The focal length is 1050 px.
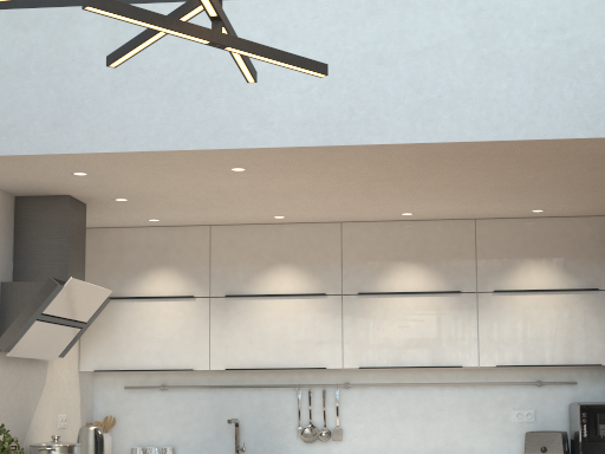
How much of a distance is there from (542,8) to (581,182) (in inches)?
47.3

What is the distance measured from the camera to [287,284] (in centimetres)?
676

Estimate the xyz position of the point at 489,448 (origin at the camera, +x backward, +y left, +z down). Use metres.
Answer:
(-6.75, -1.22, 1.45)

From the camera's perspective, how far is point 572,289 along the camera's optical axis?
6.52 m

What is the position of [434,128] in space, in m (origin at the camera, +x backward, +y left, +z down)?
(-4.68, -0.59, -0.44)

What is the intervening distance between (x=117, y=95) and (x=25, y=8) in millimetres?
622

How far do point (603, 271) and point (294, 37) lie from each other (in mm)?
2812

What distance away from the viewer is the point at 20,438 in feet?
19.2

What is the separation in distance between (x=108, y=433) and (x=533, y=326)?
2864 millimetres

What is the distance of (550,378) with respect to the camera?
6769mm

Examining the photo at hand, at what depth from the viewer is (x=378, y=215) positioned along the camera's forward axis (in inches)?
258

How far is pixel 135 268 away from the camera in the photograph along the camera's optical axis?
690 centimetres

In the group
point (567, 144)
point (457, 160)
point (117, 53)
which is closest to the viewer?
point (117, 53)

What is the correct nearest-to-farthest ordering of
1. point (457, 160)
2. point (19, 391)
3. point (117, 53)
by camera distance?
point (117, 53) < point (457, 160) < point (19, 391)

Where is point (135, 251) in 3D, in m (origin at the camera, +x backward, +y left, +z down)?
(-6.92, 1.09, 0.16)

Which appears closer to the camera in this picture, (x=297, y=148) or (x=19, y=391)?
(x=297, y=148)

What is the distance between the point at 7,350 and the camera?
18.0 feet

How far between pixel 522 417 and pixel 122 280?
2.77 meters

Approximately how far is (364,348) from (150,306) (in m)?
1.42

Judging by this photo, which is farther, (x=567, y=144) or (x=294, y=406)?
(x=294, y=406)

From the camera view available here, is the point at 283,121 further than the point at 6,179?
No

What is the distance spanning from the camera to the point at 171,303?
269 inches

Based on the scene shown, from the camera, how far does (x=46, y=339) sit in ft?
19.2
